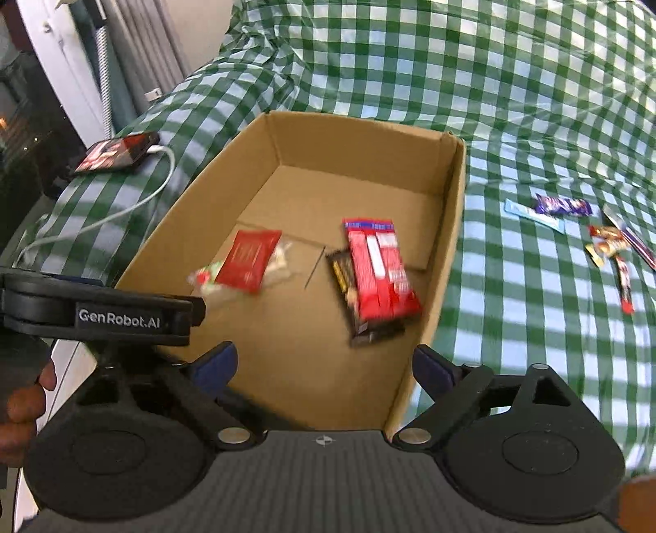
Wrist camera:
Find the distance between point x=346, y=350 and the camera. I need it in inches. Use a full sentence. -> The estimated depth of point x=346, y=350 from the camera is 11.8 inches.
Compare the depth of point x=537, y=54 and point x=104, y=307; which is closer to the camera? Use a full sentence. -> Between point x=104, y=307 and point x=537, y=54, the nearer to the camera turns out to be point x=104, y=307.
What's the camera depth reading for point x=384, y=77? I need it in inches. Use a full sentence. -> The distance from the camera to point x=384, y=77 is 21.0 inches.
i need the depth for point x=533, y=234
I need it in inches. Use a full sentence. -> Point x=533, y=234 lies at roughly 14.8 inches from the camera.
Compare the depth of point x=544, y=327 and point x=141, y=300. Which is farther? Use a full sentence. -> Depth comparison of point x=544, y=327 and point x=141, y=300: the farther is point x=544, y=327.
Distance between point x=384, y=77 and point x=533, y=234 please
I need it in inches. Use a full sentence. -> The distance of point x=384, y=77 from point x=533, y=234 is about 16.7 inches.
